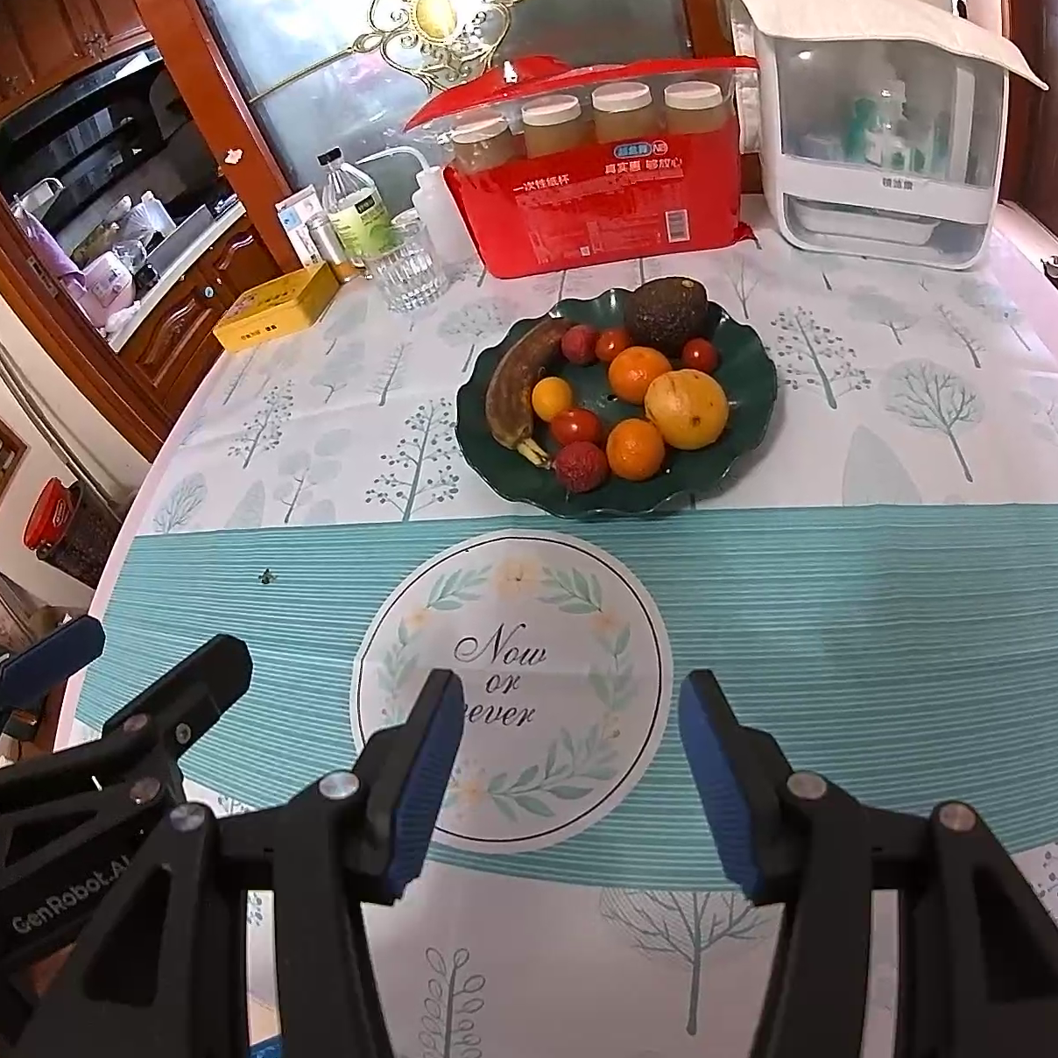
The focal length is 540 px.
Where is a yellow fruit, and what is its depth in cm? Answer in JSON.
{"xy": [687, 407], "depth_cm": 32.2}
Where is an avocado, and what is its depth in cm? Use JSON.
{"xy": [665, 313], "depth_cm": 37.0}
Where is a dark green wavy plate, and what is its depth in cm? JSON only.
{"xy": [753, 396], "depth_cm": 35.5}
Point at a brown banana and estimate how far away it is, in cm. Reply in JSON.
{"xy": [511, 382], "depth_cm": 38.7}
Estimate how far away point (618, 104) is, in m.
0.360
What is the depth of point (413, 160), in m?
0.542
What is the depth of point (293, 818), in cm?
6.5
